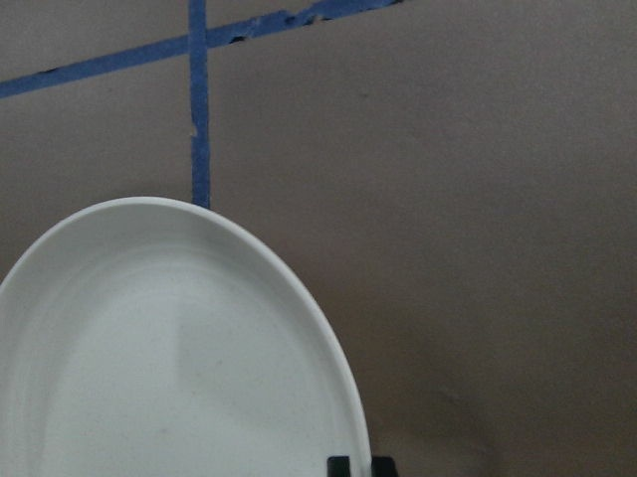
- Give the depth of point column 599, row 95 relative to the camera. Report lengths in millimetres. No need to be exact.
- 165 mm
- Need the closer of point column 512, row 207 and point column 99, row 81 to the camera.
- Point column 512, row 207
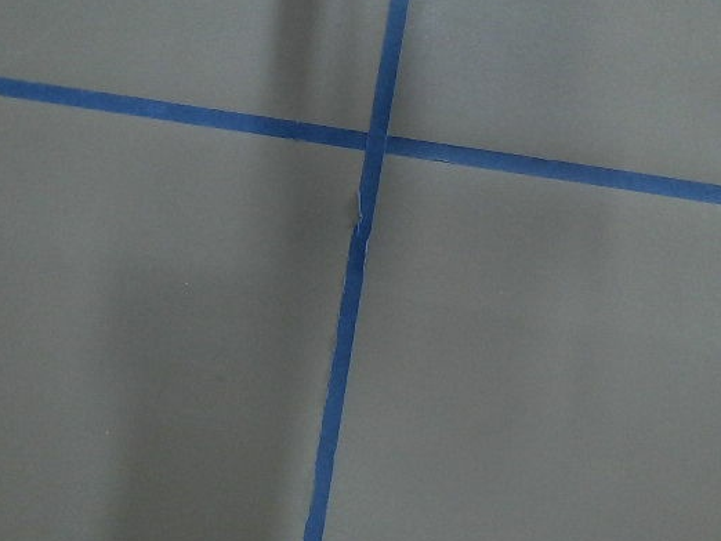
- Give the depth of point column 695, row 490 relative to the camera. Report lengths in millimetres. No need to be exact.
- 330 mm
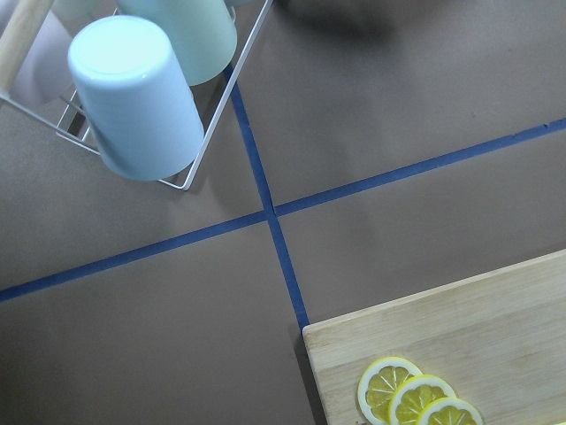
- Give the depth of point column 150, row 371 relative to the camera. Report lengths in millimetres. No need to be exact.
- 368 mm
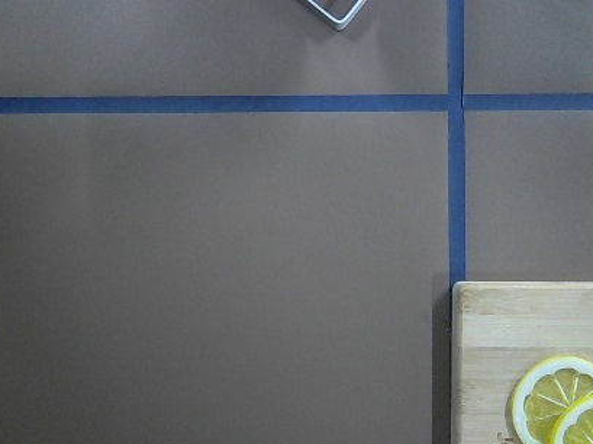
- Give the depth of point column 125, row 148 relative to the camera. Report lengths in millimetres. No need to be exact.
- 402 mm
